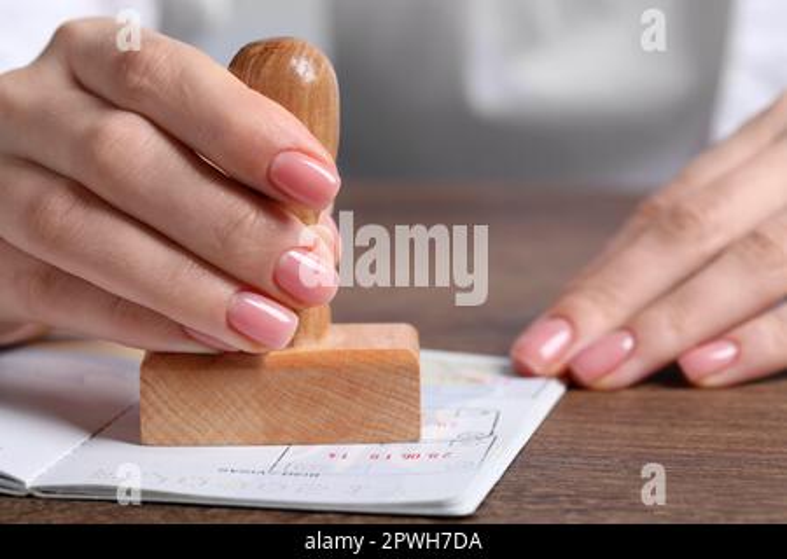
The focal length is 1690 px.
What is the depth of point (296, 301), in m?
0.355
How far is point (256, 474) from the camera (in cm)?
33.8
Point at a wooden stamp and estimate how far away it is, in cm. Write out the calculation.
Location: (319, 350)
Opposite edges: (284, 441), (305, 42)
Size in the image = √((305 − 284)² + (441 − 42)²) = 400 px
True size ≈ 8.5 cm
Distance = focal length × true size / size in the image = 1690 × 8.5 / 400 = 35.9 cm
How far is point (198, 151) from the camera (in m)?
0.355
